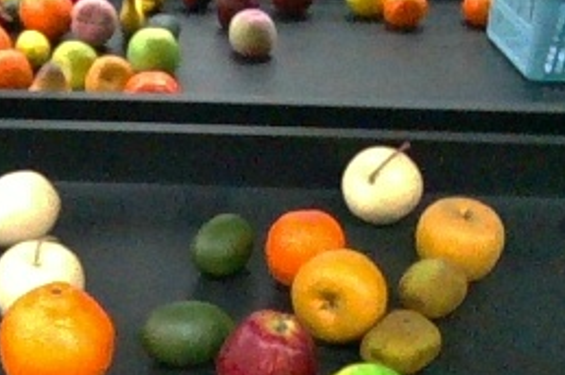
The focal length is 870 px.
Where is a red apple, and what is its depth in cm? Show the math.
Location: (265, 365)
Edges: (217, 366), (317, 366)
Size in pixels = 317 − 217 = 100 px
True size ≈ 7.9 cm
Distance from the camera = focal length × true size ÷ size in pixels = 870 × 7.9 ÷ 100 = 68.7 cm
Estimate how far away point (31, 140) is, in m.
1.051
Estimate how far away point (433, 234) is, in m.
0.880
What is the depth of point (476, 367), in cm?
76.8
